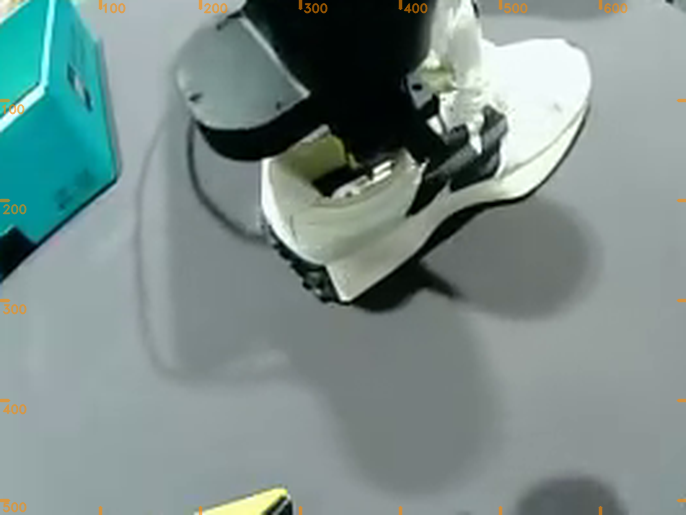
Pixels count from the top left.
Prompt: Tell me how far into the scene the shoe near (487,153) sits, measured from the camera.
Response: 370 millimeters

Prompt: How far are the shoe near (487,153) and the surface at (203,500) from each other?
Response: 318 millimeters

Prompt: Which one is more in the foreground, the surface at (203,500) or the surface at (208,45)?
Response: the surface at (208,45)

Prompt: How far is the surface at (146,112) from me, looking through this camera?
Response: 613 millimeters

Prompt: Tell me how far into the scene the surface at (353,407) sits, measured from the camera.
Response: 360 millimeters

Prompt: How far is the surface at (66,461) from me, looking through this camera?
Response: 410 millimeters

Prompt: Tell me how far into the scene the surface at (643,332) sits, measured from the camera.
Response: 323 millimeters

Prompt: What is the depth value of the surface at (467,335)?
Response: 361 millimeters

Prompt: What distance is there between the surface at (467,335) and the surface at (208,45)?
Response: 246 millimeters

